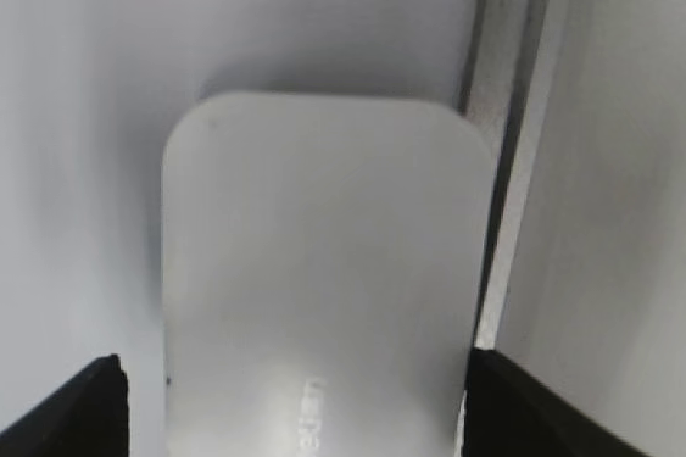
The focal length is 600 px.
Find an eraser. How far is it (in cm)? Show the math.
Pixel: (322, 304)
Edge pixels: (166, 338), (470, 338)
Apparent size = 470 - 166 = 304 px
True size ≈ 6.1 cm
Depth = focal length * true size / apparent size = 600 * 6.1 / 304 = 12.0 cm
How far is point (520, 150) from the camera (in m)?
0.138
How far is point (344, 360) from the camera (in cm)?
11.9
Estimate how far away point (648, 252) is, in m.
0.149
